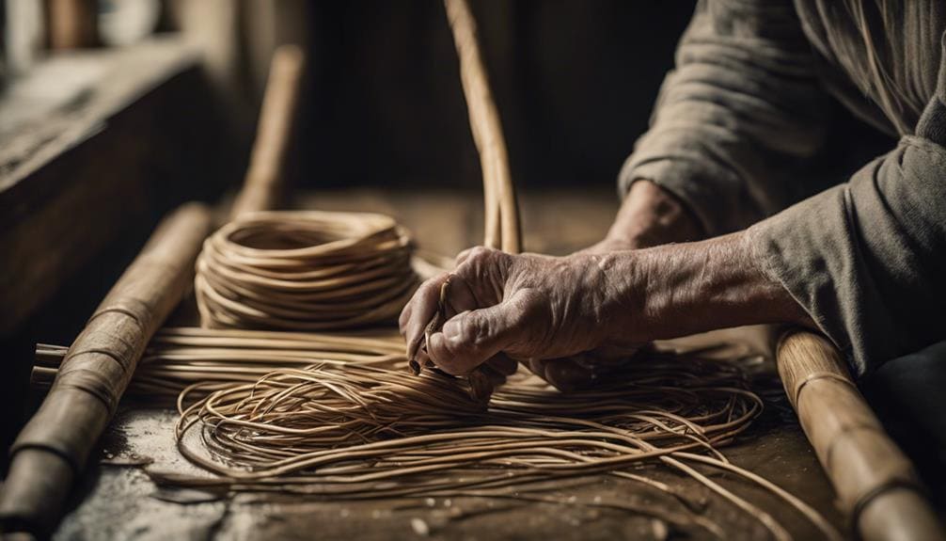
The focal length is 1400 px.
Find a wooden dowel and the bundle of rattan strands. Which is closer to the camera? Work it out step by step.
Wooden dowel: pixel (272, 133), depth ≈ 113.8 cm
Bundle of rattan strands: pixel (304, 272), depth ≈ 73.1 cm
Comparison: 73.1 < 113.8
Closer to the camera: bundle of rattan strands
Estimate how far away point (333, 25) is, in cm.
128.6
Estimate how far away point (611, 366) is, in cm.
68.2
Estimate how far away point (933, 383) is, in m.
0.645
